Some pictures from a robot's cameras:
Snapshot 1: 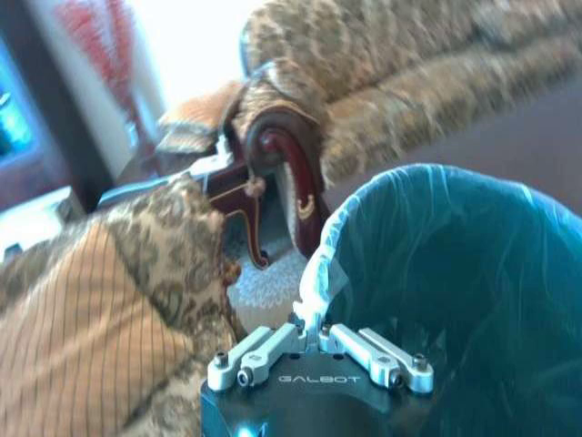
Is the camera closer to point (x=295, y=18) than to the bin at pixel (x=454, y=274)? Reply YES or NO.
NO

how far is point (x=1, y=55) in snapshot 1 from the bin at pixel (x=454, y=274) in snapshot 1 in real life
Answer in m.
2.09 m

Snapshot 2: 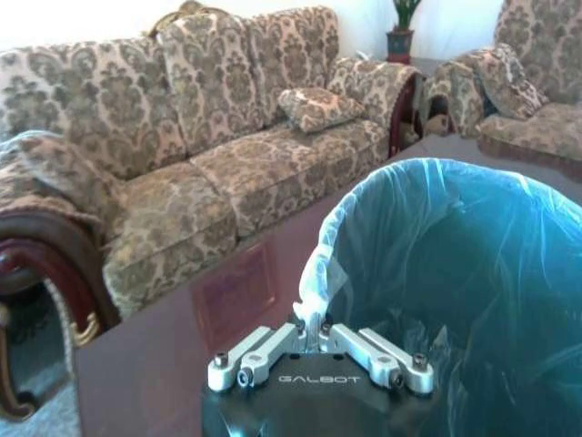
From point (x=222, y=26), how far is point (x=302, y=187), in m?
0.91 m

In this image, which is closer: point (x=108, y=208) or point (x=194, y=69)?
point (x=108, y=208)

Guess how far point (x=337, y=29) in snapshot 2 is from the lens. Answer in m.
2.21 m

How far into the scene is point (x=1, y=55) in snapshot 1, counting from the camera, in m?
1.46 m

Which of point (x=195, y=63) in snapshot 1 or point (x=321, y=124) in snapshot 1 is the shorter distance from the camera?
point (x=321, y=124) in snapshot 1

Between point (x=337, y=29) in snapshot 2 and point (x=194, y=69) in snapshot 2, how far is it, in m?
1.12 m

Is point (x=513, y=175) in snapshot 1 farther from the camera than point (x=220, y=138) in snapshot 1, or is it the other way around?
point (x=220, y=138) in snapshot 1

